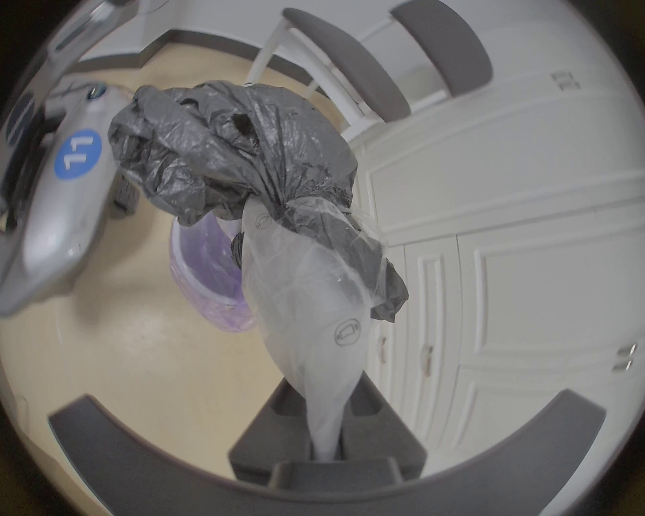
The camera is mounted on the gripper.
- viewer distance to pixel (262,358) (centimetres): 48.7
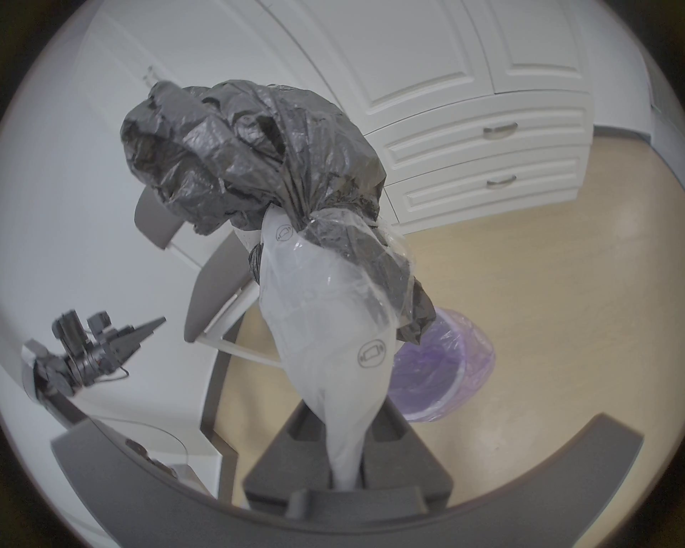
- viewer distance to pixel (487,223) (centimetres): 59.0
